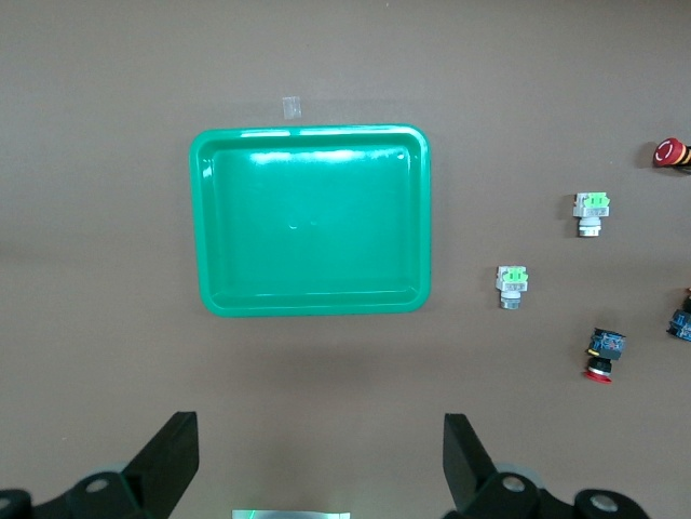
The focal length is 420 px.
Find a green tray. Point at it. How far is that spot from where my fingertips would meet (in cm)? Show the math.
Where the fingertips would meet: pixel (322, 422), depth ≈ 16.4 cm
Green tray: pixel (313, 132), depth ≈ 56.9 cm
Ahead = object depth - fingertip depth = 56.9 - 16.4 = 40.5 cm
Right of the fingertips ≈ -3.8 cm
Down from the fingertips ≈ -24.1 cm
Distance = sqrt(ahead^2 + right^2 + down^2) = sqrt(40.5^2 + (-3.8)^2 + (-24.1)^2) = 47.3 cm
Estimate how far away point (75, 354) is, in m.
0.655
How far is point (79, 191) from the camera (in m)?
0.607
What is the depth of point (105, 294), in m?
0.637
